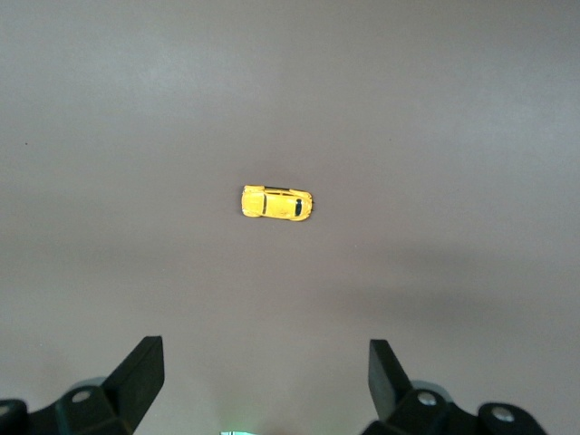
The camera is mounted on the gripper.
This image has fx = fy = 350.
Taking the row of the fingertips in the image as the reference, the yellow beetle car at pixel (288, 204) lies above it.
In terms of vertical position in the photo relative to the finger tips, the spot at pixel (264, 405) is further down.
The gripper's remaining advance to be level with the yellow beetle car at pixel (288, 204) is 35 centimeters.
